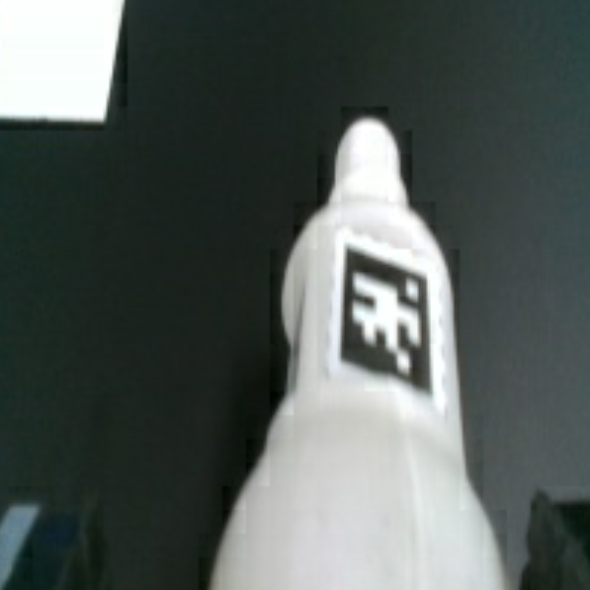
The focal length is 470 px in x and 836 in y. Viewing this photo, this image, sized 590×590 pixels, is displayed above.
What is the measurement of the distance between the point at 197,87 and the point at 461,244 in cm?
10.2

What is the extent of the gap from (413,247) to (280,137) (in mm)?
77

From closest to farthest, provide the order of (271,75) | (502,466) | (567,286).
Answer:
(502,466) → (567,286) → (271,75)

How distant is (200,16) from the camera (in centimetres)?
19.1

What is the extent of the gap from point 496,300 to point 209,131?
0.10 metres

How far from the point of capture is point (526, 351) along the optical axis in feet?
0.48

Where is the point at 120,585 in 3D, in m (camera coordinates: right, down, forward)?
(-0.046, 0.043, 0.123)

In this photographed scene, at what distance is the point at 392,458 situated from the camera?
78 millimetres

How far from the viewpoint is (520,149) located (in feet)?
0.57

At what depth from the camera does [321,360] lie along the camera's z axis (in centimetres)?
9.3

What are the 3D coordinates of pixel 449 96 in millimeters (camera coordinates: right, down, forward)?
(60, -43, 181)

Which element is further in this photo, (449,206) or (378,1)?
(378,1)

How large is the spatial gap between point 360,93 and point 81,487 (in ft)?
0.40

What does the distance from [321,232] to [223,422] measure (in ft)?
0.16

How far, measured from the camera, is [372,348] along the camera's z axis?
0.10 metres

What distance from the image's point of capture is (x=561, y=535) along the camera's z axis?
2.96 inches

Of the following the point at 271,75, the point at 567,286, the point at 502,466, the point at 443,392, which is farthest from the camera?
the point at 271,75

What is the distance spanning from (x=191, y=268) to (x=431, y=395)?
3.45 inches

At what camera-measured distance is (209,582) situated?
0.12 meters

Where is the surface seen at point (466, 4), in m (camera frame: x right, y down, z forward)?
(0.073, -0.069, 0.198)

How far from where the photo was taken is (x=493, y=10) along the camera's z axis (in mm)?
197

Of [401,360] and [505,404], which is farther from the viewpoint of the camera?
[505,404]
